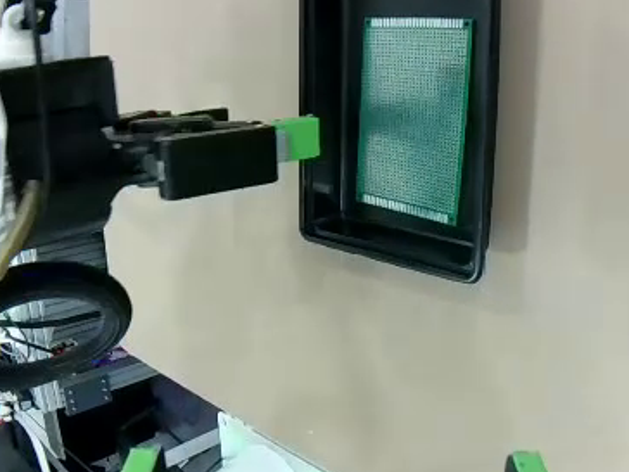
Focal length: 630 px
How far off is the point at <621, 51> from the point at <2, 408>, in cm? Digits only.

193.1

How much farther into the scene does the point at <368, 446> lie than the point at <621, 51>, in cm? Digits only.

17.7

Would you say the point at <251, 201> lies more than 26cm from where the camera is?

yes

Which is nearest the camera out of the point at <216, 369> and the point at <548, 54>?

point at <548, 54>

distance camera the point at <600, 63>
(Unit: cm) Digits only.

27.7

